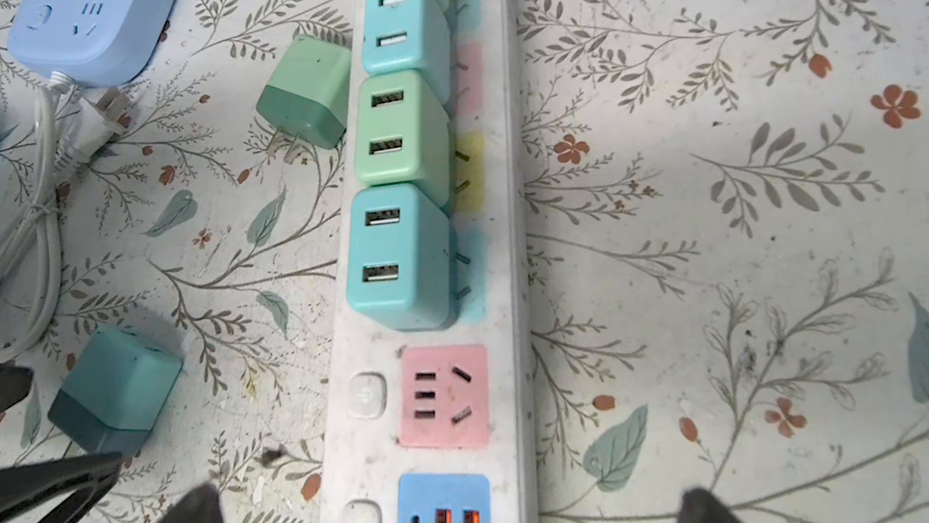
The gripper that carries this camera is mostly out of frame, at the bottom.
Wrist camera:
Operator question: is the long white power strip near (502, 263) on the right of the gripper? Yes or no?

Yes

How far in the gripper's pointing direction does the long white power strip near (502, 263) lie beyond the fingertips? Tell me briefly.

0.124 meters more.

